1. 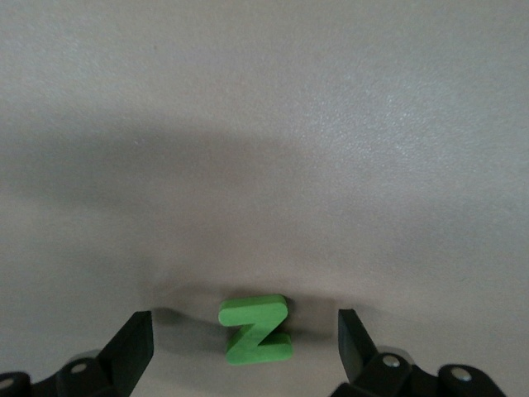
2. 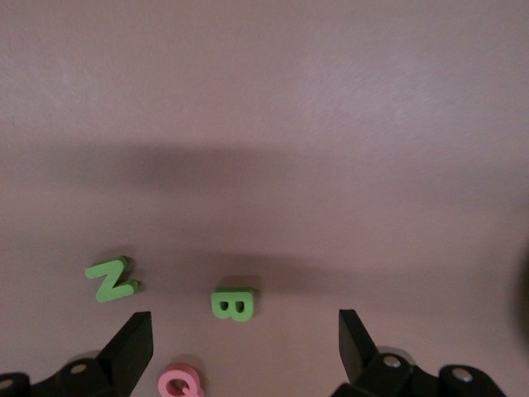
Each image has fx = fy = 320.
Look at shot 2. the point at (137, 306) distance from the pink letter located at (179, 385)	7.4 cm
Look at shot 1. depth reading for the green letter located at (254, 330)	14.4 cm
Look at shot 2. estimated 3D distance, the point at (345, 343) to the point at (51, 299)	23.3 cm
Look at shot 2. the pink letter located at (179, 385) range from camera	25.6 cm
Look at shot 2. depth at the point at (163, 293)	24.3 cm
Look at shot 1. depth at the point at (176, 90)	13.4 cm
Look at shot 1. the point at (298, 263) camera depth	14.8 cm
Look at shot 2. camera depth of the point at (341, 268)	23.3 cm
